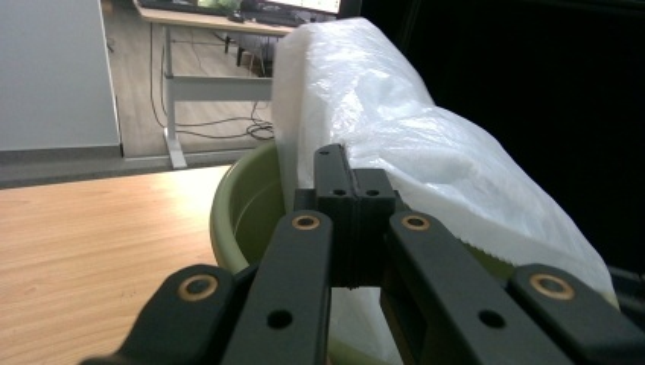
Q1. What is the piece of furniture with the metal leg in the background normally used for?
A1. It is a desk, normally used for working at and holding things like a computer.

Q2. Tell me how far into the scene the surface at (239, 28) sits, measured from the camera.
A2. 143.6 centimeters

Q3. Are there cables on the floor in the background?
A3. Yes, there are.

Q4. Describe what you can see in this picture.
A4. A black gripper is in front of a green round container with a white plastic bag or wrapping in it, on a wooden surface, with a desk and cables in the background.

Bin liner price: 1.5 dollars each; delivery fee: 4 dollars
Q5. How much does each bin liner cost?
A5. 1.5 dollars

